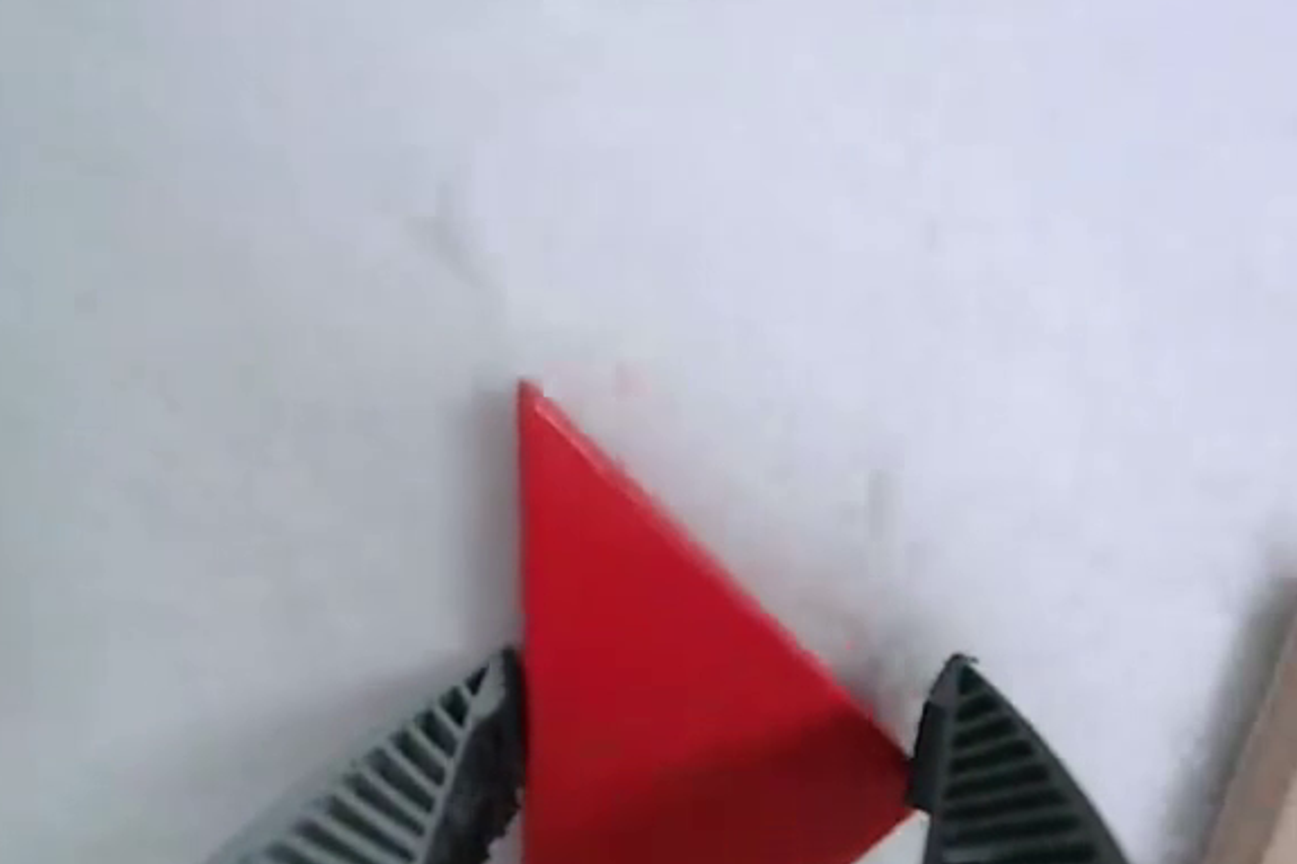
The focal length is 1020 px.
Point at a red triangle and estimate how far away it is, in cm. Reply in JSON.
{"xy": [707, 777], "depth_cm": 12.1}
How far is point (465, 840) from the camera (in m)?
0.099
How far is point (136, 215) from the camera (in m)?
0.103
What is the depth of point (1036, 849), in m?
0.092
